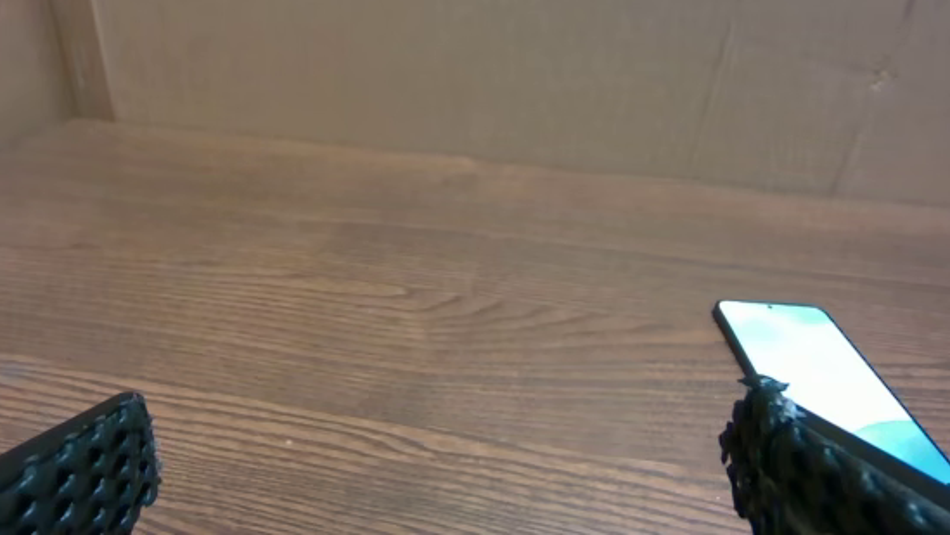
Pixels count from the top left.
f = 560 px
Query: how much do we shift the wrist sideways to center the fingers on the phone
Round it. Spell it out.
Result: Right: twenty-three centimetres.
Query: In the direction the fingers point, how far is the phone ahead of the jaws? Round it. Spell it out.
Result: Twenty-one centimetres.
